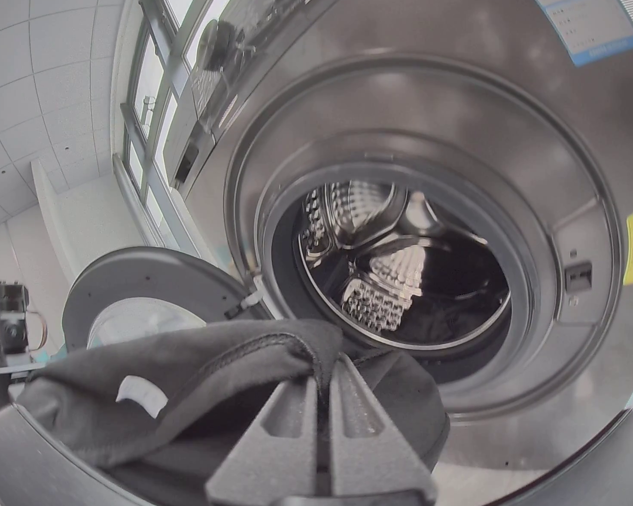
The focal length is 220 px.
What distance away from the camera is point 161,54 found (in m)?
1.006

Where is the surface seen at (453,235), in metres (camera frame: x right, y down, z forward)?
(0.288, -0.032, 0.425)

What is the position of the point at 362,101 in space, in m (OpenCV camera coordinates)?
(0.033, -0.108, 0.137)

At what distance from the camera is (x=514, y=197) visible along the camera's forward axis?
0.372 feet

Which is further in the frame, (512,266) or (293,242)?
(293,242)

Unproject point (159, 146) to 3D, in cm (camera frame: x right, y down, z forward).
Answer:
(-168.9, -111.6, 192.5)

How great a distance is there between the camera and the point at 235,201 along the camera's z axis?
28.4cm

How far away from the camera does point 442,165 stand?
0.433 ft

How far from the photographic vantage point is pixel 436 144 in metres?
0.128

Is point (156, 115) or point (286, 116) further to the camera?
point (156, 115)

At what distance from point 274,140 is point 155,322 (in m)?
0.326

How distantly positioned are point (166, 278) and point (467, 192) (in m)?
0.388

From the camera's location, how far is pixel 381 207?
47.6 cm

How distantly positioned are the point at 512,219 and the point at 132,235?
13.956 ft

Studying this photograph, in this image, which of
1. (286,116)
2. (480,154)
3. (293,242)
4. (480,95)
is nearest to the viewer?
(480,95)

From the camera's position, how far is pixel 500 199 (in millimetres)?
120

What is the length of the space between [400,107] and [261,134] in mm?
137

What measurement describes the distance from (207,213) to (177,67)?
1.629 meters

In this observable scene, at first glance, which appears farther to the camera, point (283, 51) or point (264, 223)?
point (264, 223)

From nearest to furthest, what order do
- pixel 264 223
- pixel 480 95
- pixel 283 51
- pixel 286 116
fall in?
pixel 480 95 < pixel 283 51 < pixel 286 116 < pixel 264 223

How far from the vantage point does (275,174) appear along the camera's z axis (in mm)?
224

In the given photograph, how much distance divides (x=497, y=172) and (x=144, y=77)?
9.460ft

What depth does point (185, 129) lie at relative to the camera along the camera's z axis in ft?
0.853
